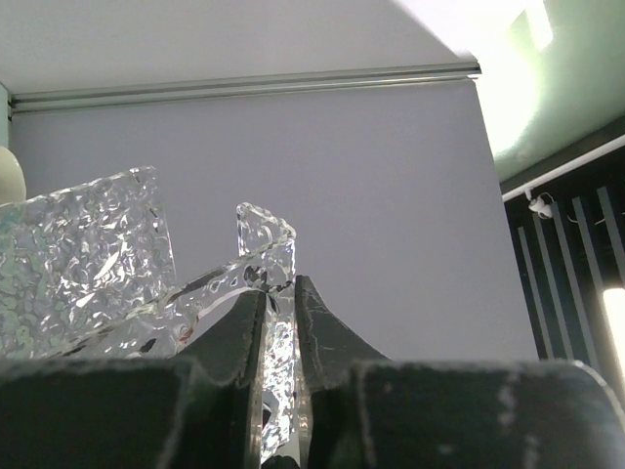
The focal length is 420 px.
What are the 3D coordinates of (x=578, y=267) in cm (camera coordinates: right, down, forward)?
(164.1, 20.3, 267.8)

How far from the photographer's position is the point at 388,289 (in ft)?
2.703

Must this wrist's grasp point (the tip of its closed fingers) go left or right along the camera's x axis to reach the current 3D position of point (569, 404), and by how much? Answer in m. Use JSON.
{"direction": "right", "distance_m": 0.030}

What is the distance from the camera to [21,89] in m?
0.731

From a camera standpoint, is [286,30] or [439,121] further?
[439,121]

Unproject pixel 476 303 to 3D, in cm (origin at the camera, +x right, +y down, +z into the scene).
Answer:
(32.1, 13.6, 84.6)

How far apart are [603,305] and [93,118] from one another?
2915 millimetres

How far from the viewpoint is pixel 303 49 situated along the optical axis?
0.779 metres

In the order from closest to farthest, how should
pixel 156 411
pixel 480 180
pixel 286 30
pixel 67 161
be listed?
pixel 156 411, pixel 286 30, pixel 67 161, pixel 480 180

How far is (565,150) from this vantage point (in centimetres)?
238.6

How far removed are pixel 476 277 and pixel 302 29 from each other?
57.4 centimetres

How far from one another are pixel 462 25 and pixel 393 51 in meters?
0.131

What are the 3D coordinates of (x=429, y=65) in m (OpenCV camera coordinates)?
(0.249, -0.361, 0.914)

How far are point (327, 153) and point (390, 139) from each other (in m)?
0.138

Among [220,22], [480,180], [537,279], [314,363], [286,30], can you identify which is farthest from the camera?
[537,279]

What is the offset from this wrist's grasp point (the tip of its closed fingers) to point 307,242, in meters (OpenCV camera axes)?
(-0.001, -0.003, 0.669)

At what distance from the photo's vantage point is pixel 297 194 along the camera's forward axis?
32.85 inches

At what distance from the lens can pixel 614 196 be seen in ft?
8.245

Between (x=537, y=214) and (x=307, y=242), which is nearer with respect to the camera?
(x=307, y=242)

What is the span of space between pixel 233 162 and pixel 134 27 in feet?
0.947

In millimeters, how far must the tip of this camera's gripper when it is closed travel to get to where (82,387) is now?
118

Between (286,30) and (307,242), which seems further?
(307,242)

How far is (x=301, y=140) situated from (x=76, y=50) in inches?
16.80

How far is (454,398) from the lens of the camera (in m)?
0.032

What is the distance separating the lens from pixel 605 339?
2.601 meters

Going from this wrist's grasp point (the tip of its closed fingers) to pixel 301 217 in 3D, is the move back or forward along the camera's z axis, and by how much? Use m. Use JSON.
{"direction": "forward", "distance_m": 0.677}

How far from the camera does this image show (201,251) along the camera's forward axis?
0.784 meters
